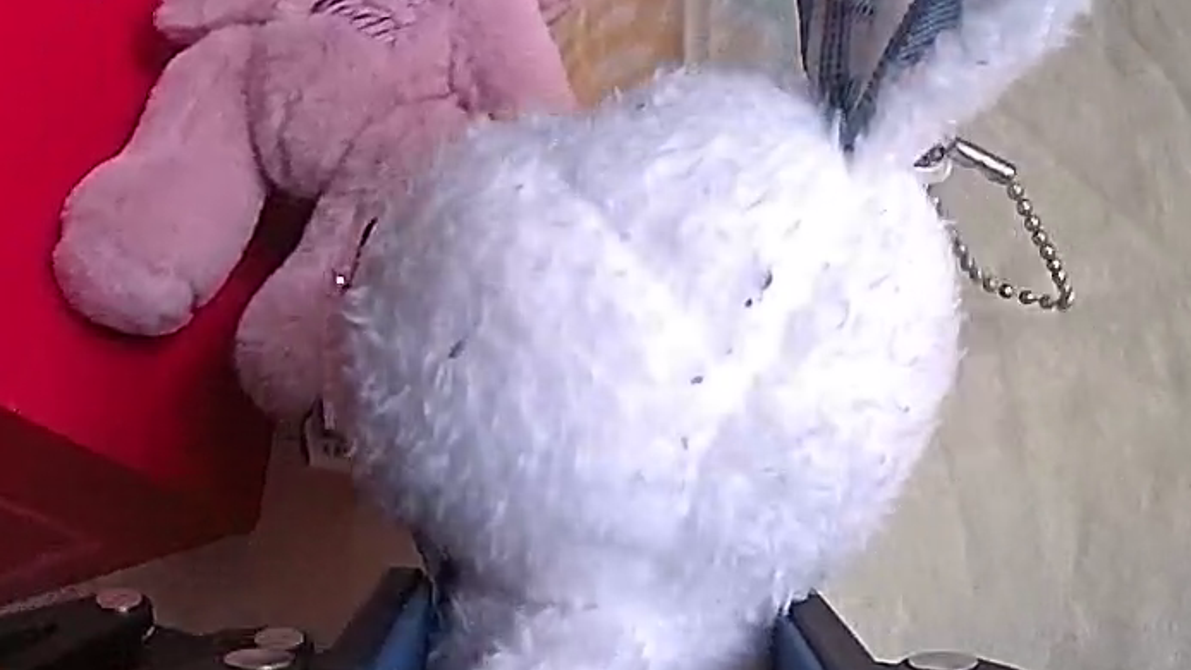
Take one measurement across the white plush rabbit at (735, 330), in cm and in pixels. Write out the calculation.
True size ≈ 5.7 cm
Edge pixels: (416, 171), (934, 430)
Apparent size = √((934 − 416)² + (430 − 171)²) = 579 px
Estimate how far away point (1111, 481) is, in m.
0.166
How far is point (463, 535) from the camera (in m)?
0.118
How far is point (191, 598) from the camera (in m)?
0.292
